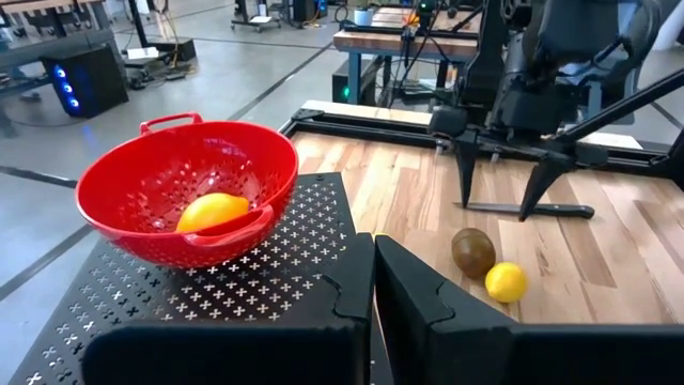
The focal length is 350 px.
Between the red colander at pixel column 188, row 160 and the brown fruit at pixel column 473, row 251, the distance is 33.4 cm.
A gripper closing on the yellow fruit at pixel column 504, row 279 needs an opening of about 4.4 cm.
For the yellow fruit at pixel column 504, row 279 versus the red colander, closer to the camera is the red colander.
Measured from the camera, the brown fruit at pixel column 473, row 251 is 42.2 cm away.
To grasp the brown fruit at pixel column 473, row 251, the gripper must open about 5.2 cm.
